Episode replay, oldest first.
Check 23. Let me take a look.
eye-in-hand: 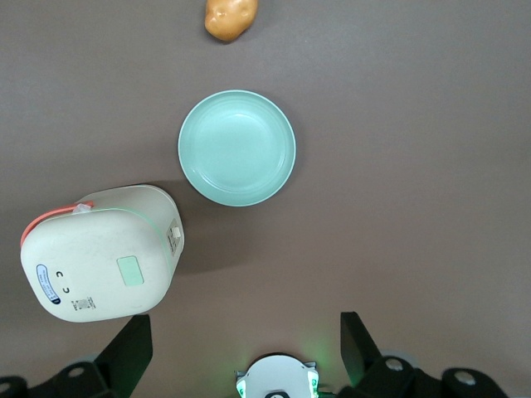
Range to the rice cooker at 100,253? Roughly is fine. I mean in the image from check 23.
419 millimeters.

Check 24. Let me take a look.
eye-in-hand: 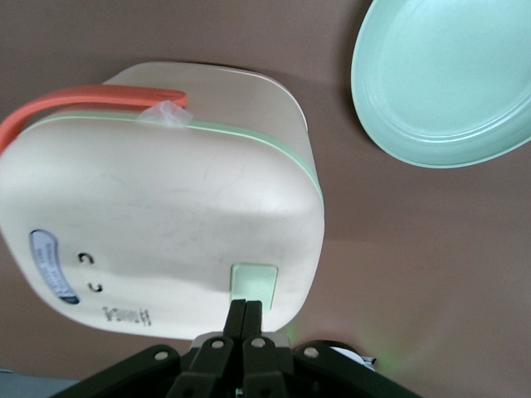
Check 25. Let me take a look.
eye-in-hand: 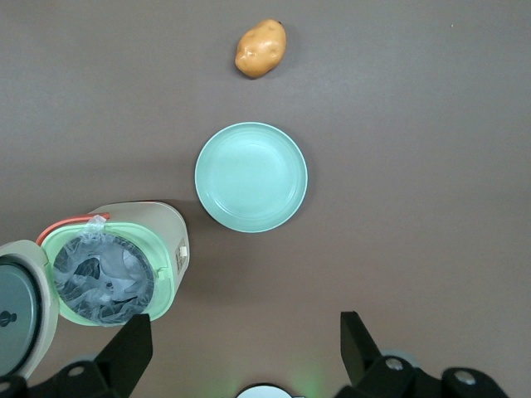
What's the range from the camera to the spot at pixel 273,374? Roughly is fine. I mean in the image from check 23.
681 millimeters.

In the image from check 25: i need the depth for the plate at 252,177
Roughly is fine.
584 millimeters.

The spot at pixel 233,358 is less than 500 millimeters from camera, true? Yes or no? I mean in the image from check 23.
No.

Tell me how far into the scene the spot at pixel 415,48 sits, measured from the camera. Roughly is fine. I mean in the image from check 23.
526 millimeters.

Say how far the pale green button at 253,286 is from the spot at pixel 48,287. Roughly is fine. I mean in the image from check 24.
126 millimeters.

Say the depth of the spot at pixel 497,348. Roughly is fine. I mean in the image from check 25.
690 millimeters.

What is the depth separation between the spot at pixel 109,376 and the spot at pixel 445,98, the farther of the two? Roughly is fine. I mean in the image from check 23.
450 millimeters.

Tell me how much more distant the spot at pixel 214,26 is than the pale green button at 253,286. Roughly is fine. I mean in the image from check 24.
86 millimeters.

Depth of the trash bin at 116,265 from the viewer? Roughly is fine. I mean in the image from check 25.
435 millimeters.

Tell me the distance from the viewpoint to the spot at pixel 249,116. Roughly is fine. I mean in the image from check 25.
563 millimeters.

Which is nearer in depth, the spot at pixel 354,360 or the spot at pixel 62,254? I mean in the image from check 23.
The spot at pixel 354,360.

